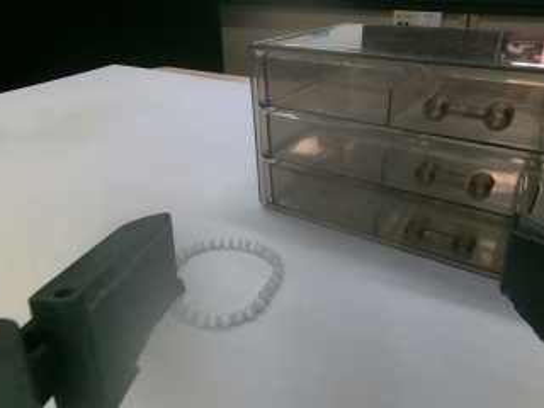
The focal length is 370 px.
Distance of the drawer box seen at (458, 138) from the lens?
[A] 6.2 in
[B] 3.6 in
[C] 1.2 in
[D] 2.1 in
[A]

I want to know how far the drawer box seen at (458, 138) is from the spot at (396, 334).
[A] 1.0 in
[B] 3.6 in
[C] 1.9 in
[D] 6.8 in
[B]

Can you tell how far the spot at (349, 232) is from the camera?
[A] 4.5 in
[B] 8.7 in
[B]

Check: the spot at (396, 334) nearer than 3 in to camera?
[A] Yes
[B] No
[B]

